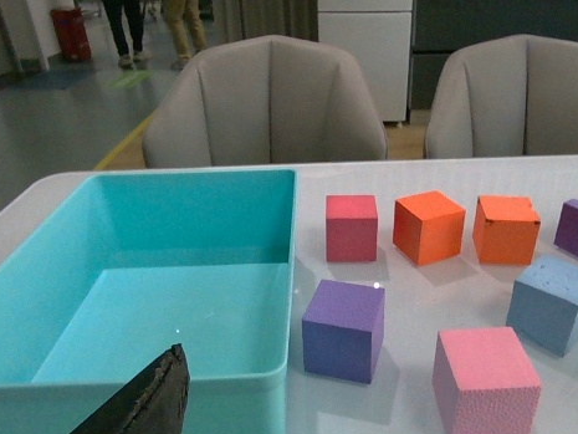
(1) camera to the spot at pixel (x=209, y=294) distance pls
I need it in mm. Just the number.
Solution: 543
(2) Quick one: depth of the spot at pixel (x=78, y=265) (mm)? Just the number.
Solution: 537
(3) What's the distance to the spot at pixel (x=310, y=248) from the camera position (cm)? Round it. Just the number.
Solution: 62
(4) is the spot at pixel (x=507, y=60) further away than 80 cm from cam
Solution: yes
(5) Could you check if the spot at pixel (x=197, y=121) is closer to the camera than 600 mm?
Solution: no
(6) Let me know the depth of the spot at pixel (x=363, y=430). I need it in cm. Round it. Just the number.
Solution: 37
